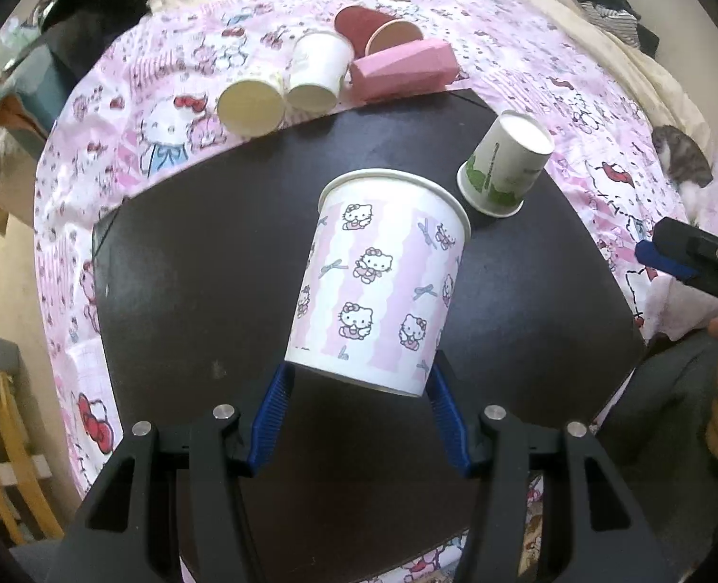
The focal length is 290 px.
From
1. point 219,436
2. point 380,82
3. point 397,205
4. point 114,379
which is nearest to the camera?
point 219,436

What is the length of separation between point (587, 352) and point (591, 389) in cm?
3.8

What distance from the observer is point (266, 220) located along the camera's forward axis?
23.1 centimetres

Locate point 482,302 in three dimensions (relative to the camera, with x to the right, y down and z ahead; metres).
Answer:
(0.100, 0.009, 0.224)

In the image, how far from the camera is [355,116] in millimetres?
274

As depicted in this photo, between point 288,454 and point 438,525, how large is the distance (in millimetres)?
130

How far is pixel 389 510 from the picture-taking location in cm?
17.3

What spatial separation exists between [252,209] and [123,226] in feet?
0.481

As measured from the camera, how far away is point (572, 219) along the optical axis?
0.255 m

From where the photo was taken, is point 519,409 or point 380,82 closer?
point 519,409

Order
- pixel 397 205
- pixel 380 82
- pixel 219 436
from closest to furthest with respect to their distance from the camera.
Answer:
pixel 219 436 → pixel 397 205 → pixel 380 82

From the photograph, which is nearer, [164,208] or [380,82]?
[164,208]

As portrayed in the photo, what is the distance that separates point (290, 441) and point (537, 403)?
0.651ft

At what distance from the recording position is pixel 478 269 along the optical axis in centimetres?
23.2

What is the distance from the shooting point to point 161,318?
20.1 cm

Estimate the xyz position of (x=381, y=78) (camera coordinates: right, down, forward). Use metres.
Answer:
(0.024, -0.230, 0.255)

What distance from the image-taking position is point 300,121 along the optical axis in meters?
0.270

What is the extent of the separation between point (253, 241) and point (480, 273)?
0.189 metres

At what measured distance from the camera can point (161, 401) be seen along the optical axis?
0.599 feet

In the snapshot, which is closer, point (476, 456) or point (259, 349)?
point (476, 456)

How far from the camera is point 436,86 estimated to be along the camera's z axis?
28.6 centimetres

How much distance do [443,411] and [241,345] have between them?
16.0cm

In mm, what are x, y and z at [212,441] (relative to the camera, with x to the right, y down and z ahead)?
(-38, 40, 62)
